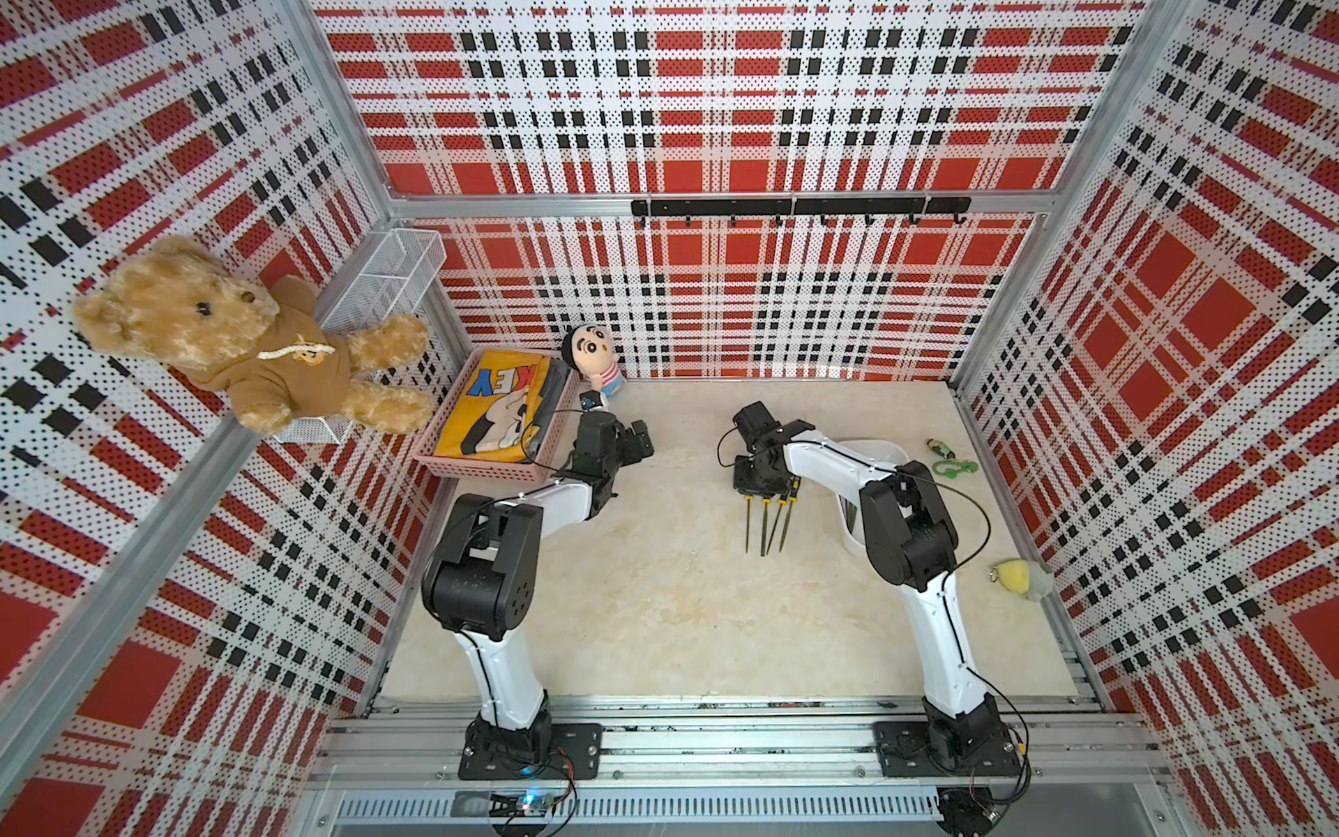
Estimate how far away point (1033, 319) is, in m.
1.024
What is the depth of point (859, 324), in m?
1.173
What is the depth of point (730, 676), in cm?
82.2
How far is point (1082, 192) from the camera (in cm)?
88.4
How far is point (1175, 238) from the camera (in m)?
0.716
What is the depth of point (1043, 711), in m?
0.814
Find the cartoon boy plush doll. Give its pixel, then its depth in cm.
(588, 347), 110.6 cm
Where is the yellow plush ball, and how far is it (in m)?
(1014, 573), 0.877 m
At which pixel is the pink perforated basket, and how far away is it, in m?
(498, 469), 1.021 m
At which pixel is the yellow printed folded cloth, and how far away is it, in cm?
(495, 413), 108.7 cm
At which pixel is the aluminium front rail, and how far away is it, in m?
(745, 735), 0.775 m
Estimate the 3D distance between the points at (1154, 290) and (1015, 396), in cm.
35.4
